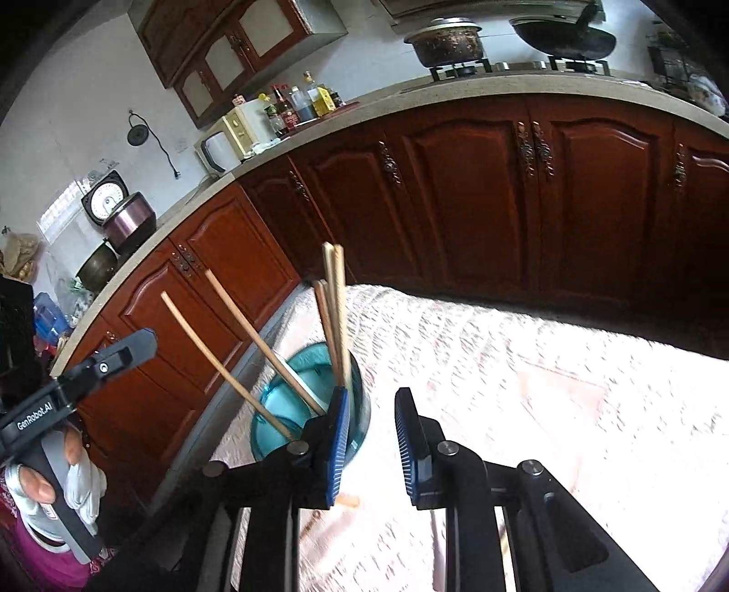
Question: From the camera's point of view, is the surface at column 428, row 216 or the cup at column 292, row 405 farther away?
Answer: surface at column 428, row 216

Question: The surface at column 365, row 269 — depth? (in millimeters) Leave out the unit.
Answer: 1225

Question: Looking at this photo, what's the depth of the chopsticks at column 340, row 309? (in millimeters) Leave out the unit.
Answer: 195

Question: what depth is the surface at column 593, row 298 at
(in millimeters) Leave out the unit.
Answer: 710

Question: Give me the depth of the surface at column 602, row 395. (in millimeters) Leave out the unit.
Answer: 199

